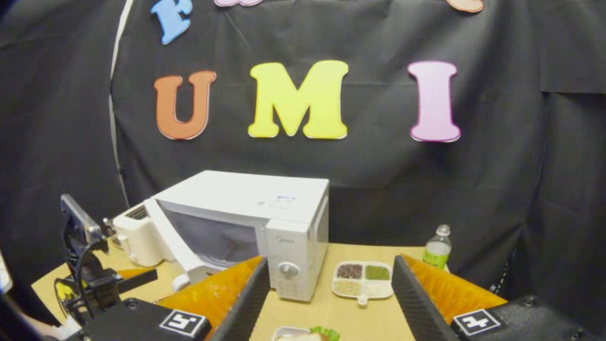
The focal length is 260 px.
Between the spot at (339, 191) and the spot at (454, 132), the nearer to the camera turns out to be the spot at (454, 132).
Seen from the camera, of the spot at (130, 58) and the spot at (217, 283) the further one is the spot at (130, 58).
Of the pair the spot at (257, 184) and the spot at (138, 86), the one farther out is the spot at (138, 86).
